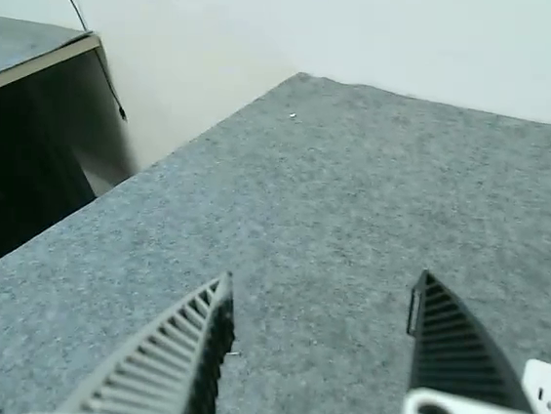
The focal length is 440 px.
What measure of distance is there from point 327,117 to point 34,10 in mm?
873

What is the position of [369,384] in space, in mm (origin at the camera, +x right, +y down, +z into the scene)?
(57, 109, 270)

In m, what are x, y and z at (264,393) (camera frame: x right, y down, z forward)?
(-0.007, 0.117, 0.276)

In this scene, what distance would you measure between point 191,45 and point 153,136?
1.087 ft

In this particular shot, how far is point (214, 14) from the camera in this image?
672 millimetres

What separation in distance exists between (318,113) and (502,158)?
216mm

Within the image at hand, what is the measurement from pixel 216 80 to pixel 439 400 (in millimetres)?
738

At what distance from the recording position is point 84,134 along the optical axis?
1.300 meters

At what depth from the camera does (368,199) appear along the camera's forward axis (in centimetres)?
40.3

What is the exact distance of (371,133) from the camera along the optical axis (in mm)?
488

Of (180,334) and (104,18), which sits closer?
(180,334)

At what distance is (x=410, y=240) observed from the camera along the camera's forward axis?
35.5 cm

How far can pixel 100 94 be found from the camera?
1075 millimetres

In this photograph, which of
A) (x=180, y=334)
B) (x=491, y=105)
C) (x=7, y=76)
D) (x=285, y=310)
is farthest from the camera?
(x=7, y=76)

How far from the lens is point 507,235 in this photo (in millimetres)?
342

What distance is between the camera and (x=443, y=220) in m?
0.367

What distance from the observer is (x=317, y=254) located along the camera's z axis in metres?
0.361

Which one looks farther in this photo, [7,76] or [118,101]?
[118,101]

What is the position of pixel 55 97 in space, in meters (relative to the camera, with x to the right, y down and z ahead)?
(-0.634, -0.316, 1.279)

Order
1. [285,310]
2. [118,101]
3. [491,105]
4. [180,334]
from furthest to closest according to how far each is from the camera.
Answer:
[118,101] > [491,105] > [285,310] > [180,334]

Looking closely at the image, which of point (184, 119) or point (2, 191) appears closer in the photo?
point (184, 119)

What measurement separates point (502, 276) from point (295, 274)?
150mm

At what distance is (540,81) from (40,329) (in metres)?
0.505
